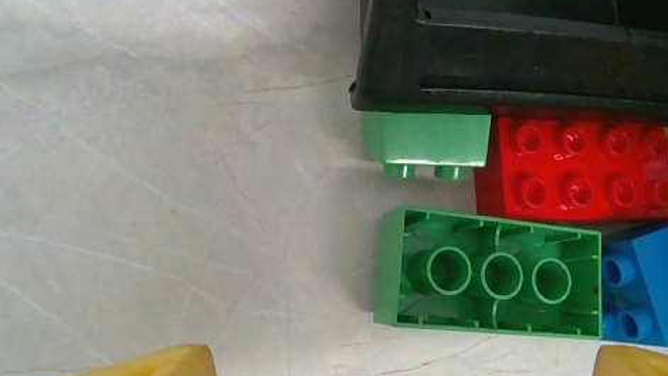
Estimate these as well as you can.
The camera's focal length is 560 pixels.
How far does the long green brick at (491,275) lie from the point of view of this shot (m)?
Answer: The camera is 0.163 m from the long green brick at (491,275).
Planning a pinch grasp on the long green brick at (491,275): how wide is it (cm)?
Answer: That'd be about 3.1 cm.
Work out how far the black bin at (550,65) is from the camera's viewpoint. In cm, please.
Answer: Depth: 14.8 cm.
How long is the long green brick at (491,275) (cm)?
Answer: 6.5 cm, roughly.
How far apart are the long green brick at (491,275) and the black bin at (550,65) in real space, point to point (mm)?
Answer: Roughly 62 mm.
